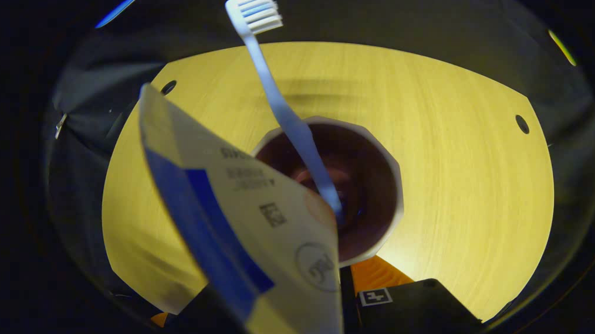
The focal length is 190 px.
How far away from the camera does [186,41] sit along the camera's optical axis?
0.294 m

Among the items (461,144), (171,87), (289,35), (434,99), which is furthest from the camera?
(171,87)

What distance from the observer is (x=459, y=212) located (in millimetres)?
175

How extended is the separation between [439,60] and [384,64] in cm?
15.3

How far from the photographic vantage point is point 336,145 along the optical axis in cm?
10.9

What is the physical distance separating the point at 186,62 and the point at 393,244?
0.631 m

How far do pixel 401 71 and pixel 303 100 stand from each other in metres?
0.194

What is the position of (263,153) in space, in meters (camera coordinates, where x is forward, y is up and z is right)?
(0.098, 0.008, -0.018)

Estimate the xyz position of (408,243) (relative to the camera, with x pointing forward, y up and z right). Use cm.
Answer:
(18.0, -10.7, 12.8)

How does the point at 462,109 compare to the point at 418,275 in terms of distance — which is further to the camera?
the point at 462,109

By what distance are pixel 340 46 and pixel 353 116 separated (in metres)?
0.204

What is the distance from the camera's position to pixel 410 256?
174 mm

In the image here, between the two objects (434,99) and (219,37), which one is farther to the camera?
(219,37)

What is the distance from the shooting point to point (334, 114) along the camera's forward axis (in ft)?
0.820

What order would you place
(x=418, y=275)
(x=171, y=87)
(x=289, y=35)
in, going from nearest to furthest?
(x=418, y=275)
(x=289, y=35)
(x=171, y=87)

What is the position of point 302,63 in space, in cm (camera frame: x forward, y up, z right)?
(29.6, 21.3, 0.4)

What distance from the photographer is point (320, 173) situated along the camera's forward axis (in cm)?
10.5

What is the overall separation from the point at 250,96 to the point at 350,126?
24.7cm

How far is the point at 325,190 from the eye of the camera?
0.110 m

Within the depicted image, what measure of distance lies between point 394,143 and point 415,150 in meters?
0.033

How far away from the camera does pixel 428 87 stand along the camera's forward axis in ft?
0.793

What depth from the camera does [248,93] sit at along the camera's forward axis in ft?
0.951

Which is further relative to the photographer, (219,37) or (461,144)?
(219,37)
